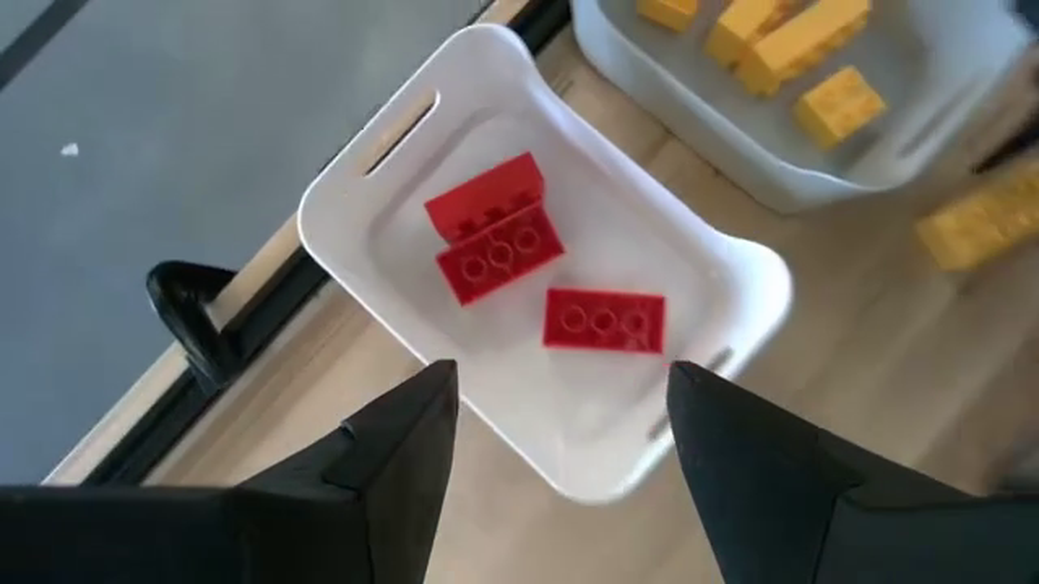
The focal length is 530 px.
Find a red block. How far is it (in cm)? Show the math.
Location: (604, 322)
Endpoints: (546, 317), (662, 324)
Apparent size = sqrt((662 - 546)**2 + (324 - 317)**2) = 116 px
Actual size ~ 6.2 cm
Depth = focal length * actual size / apparent size = 530 * 6.2 / 116 = 28.3 cm
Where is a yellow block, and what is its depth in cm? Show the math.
Location: (838, 106)
Endpoints: (821, 82), (855, 132)
Apparent size = sqrt((855 - 821)**2 + (132 - 82)**2) = 60 px
Actual size ~ 3.3 cm
Depth = focal length * actual size / apparent size = 530 * 3.3 / 60 = 29.1 cm
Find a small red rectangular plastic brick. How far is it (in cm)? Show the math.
Location: (504, 192)
Endpoints: (434, 226), (540, 173)
Apparent size = sqrt((540 - 434)**2 + (226 - 173)**2) = 119 px
Actual size ~ 6.3 cm
Depth = focal length * actual size / apparent size = 530 * 6.3 / 119 = 28.1 cm
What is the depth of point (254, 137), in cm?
115.9
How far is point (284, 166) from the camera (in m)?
1.149
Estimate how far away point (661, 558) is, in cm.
29.0
